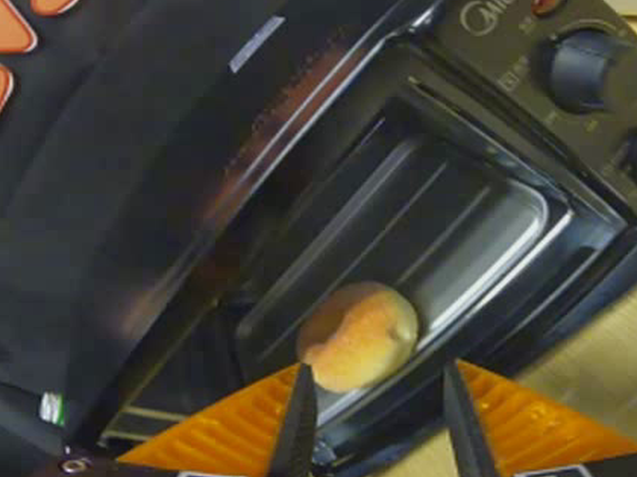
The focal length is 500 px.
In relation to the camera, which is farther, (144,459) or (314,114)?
(314,114)

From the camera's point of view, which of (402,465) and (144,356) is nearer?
(144,356)

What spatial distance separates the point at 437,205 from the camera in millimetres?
276

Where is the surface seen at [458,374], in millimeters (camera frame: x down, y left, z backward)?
(44, -38, -130)

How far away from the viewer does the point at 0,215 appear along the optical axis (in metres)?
0.562

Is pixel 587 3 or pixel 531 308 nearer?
pixel 587 3

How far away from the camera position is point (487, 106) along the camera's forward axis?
145 mm

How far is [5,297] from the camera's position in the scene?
0.647m

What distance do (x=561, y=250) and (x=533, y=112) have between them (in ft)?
0.327

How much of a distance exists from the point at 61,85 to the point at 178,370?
385 millimetres

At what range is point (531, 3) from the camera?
12.7 centimetres

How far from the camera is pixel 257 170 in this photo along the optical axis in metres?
0.156

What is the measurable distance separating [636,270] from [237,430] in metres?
0.186

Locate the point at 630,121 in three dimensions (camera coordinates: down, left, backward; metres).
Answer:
(-0.048, -0.115, -0.153)

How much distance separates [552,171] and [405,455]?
0.674 ft

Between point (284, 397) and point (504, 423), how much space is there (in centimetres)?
5.8

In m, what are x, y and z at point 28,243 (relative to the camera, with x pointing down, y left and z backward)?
(0.015, 0.401, -0.601)

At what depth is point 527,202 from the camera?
231mm

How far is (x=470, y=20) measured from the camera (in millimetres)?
126

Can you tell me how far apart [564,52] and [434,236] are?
0.509 feet

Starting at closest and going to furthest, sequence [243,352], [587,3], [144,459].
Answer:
[144,459]
[587,3]
[243,352]

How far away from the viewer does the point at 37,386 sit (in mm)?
795

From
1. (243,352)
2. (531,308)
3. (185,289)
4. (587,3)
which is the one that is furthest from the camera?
(243,352)
